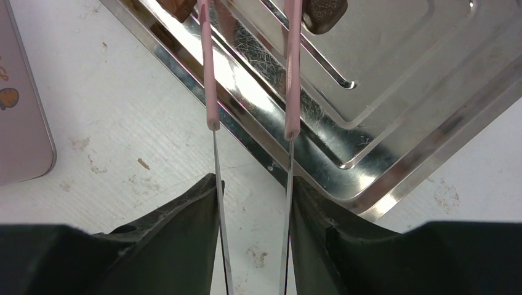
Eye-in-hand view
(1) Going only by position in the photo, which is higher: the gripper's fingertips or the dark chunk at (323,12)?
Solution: In the photo, the dark chunk at (323,12) appears higher than the gripper's fingertips.
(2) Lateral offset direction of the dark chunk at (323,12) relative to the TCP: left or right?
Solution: Right!
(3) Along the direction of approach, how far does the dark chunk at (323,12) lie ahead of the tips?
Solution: 10.6 cm more.
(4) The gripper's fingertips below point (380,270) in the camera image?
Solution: No.
